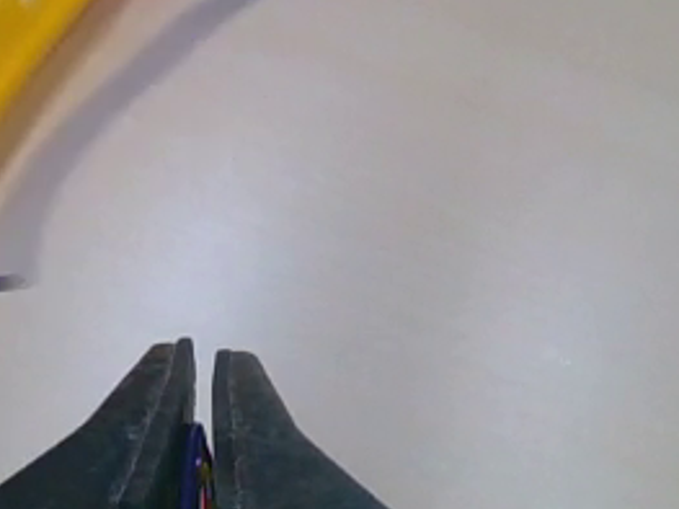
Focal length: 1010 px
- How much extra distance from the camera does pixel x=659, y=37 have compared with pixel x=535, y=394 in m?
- 0.082 meters.
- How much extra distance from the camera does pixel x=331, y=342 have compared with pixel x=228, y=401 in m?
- 0.229 meters.
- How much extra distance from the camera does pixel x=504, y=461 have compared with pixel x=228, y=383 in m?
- 0.216 meters.
